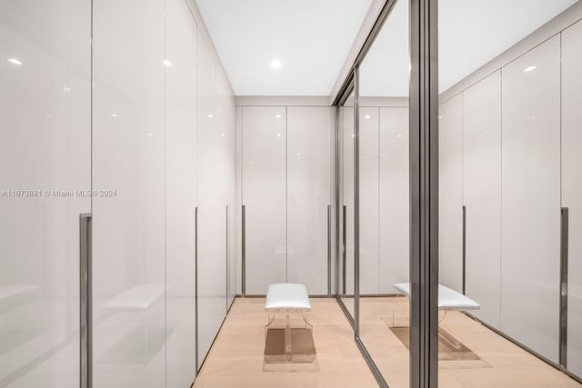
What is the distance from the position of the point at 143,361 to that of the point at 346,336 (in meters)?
2.00

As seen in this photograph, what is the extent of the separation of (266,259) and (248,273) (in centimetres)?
31

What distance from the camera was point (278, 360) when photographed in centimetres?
234

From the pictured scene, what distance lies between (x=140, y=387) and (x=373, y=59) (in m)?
2.45

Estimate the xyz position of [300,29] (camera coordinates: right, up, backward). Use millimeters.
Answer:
(78, 1341, -2338)

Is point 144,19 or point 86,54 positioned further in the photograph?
point 144,19

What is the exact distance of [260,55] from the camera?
9.09 ft

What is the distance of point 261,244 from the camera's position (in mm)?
3852

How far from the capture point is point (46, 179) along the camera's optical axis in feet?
2.47

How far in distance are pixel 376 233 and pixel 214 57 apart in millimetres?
2097

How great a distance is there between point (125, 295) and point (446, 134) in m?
1.45

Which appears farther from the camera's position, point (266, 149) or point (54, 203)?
point (266, 149)

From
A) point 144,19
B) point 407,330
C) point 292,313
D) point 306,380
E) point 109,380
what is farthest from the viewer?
point 292,313

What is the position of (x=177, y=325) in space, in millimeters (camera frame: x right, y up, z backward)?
(-664, -773, -1683)

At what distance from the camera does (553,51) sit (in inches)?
27.2

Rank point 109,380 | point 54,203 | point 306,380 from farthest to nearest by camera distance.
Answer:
point 306,380
point 109,380
point 54,203

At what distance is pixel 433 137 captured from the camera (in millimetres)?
1338

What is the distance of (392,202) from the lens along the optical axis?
1885 millimetres

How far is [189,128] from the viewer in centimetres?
190

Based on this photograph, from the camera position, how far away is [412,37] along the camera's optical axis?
4.91 feet

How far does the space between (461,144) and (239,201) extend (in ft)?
10.1

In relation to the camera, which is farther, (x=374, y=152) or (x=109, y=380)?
(x=374, y=152)

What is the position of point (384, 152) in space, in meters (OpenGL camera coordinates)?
(0.64, 0.29, -1.96)
